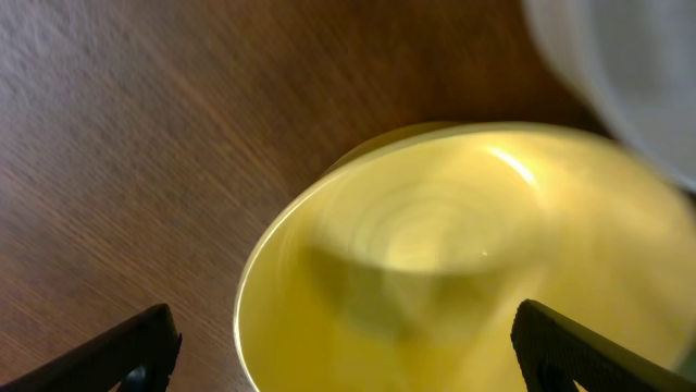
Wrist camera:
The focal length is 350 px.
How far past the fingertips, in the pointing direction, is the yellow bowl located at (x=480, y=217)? 43 millimetres
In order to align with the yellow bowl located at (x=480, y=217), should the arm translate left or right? right
